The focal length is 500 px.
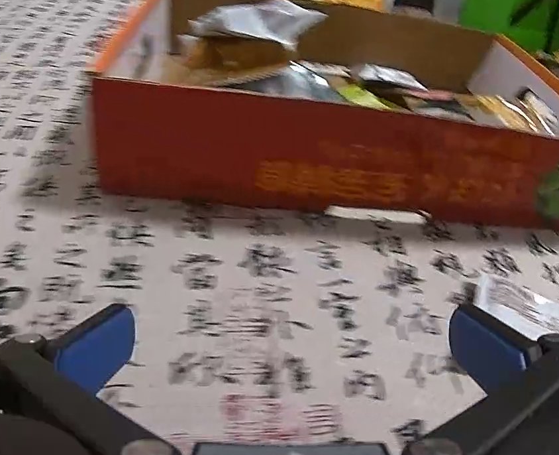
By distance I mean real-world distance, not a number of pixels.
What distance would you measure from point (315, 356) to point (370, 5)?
0.447 m

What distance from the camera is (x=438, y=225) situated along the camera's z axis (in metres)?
0.288

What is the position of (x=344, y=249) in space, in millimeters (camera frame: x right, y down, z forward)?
(34, 11, 260)

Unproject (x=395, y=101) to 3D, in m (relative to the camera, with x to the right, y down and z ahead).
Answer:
(0.088, -0.096, 0.363)

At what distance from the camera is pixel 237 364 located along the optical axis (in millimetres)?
195

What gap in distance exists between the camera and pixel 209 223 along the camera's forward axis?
0.260 meters

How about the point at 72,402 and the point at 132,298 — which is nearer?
the point at 72,402

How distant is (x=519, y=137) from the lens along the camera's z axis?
24.7 cm

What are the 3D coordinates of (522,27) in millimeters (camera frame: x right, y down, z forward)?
(337, -271, 585)

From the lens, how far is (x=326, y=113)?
0.234 m

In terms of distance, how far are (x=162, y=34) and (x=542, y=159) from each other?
0.314 meters

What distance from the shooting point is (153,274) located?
226 millimetres

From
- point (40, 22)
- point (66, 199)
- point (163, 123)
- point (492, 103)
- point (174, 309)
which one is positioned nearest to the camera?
point (174, 309)

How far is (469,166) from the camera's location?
26.1 centimetres

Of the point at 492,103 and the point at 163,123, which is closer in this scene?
the point at 163,123

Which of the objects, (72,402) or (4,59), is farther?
(4,59)

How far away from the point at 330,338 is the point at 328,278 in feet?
0.123

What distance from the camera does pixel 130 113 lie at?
0.231 metres

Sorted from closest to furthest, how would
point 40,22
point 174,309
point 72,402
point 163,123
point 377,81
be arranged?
point 72,402 → point 174,309 → point 163,123 → point 377,81 → point 40,22

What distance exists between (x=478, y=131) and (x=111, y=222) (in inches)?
7.81

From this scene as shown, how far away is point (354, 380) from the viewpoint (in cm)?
19.6

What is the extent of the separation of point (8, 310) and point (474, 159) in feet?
0.808

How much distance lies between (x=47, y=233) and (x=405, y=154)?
0.623ft
